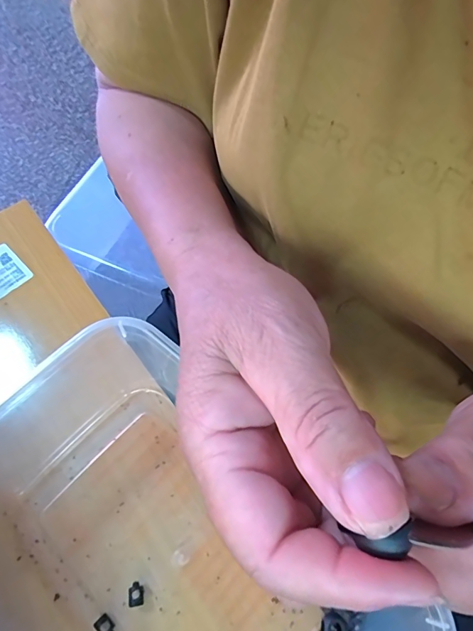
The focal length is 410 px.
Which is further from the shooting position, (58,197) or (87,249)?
(58,197)

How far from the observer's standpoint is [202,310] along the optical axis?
14.1 centimetres

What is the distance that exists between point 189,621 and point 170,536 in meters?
0.047

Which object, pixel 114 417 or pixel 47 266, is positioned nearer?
pixel 114 417

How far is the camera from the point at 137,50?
229 mm

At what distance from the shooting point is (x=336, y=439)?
105mm

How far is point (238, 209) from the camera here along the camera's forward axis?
10.27 inches

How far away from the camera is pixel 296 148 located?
0.179 metres

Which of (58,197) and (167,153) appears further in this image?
(58,197)

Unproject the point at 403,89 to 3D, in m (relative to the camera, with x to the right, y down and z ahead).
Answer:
(0.064, -0.087, 0.157)

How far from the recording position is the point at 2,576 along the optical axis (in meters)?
0.256

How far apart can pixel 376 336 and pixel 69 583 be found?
0.240 m

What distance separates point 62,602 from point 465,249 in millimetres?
299

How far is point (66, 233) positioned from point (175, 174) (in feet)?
1.780

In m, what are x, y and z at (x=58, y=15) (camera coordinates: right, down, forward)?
(-0.596, -1.006, 1.386)

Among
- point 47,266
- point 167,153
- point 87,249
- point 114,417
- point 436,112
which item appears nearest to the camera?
point 436,112

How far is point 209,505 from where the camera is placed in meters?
0.112

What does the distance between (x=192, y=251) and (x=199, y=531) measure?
0.194 metres

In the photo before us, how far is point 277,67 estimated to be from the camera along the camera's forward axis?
0.166 meters

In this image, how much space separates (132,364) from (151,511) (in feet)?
0.337

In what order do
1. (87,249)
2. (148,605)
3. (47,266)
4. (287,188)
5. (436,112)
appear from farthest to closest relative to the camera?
(87,249), (47,266), (148,605), (287,188), (436,112)

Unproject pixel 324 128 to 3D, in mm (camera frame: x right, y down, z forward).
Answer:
(37, -79, 172)

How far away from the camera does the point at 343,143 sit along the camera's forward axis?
17.2 cm
